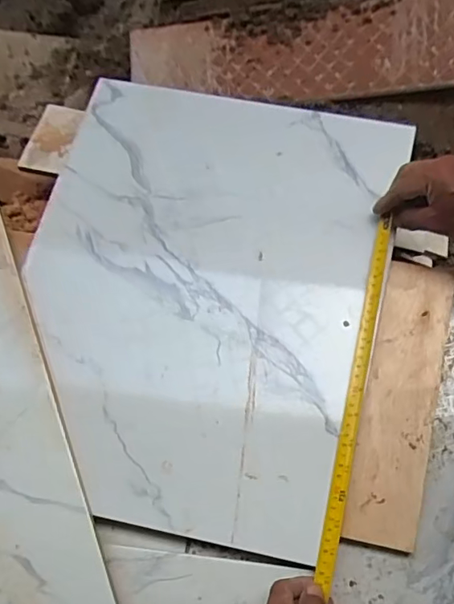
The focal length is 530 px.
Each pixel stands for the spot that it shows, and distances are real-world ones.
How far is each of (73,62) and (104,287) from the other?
549 mm

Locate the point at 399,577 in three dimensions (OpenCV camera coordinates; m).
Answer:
(0.165, 0.264, 0.453)

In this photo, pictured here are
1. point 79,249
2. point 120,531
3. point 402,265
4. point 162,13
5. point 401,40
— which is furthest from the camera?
point 162,13

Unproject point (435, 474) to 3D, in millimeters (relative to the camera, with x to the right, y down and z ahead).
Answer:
(209, 173, 487)

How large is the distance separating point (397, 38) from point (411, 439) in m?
0.575

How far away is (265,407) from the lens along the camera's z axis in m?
0.517

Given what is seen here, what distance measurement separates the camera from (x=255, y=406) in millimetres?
519

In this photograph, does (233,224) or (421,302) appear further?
(233,224)

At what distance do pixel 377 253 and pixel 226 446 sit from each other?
0.256 metres

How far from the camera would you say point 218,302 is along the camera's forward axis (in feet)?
1.879

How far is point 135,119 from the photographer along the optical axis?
68.4 centimetres

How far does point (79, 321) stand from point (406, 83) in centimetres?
55.3

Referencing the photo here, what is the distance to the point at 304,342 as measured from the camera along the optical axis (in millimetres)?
540

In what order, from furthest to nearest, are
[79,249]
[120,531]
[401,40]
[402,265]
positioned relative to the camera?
[401,40]
[79,249]
[402,265]
[120,531]

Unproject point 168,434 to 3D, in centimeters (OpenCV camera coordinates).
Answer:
(-5.7, 13.3, 51.6)

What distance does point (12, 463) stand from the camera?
51.6cm

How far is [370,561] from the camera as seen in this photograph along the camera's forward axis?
1.517 feet

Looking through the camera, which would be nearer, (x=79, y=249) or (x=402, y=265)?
(x=402, y=265)

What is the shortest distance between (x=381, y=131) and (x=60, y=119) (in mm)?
398

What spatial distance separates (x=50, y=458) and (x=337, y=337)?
30.8cm

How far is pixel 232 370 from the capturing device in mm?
538

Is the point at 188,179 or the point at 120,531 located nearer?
the point at 120,531

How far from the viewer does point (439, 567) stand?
17.70 inches
